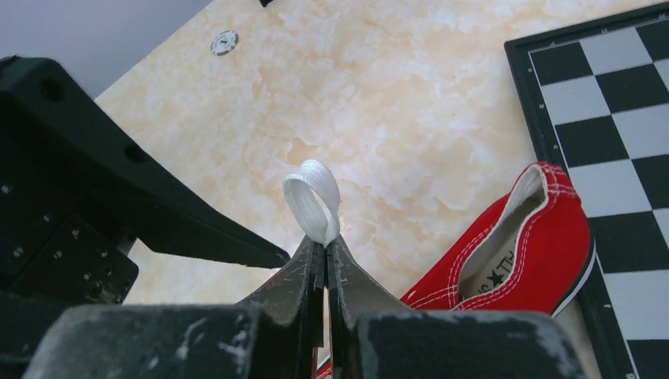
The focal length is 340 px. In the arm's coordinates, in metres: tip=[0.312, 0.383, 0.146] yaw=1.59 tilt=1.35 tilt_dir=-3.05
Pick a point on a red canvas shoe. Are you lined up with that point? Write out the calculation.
Red canvas shoe: at (513, 257)
Going straight down, the gripper lands at: (325, 238)
Offset right in the image ≈ 0.083 m
Offset up in the image ≈ 0.001 m
Image right, in the arm's axes = (cos(yaw), sin(yaw)) = (cos(1.59), sin(1.59)) = (-0.019, 1.000)
Image up, in the arm's axes = (-sin(yaw), cos(yaw)) = (-1.000, -0.019)
Move = offset right × image right + offset up × image up = 0.083 × (-0.019, 1.000) + 0.001 × (-1.000, -0.019) = (-0.003, 0.083) m
New position = tip + move = (0.312, 0.383) + (-0.003, 0.083) = (0.309, 0.466) m
Length of the move = √((-0.003)² + 0.083²) = 0.083 m
Lined up (within 0.02 m)? 0.083 ≥ 0.02, so no
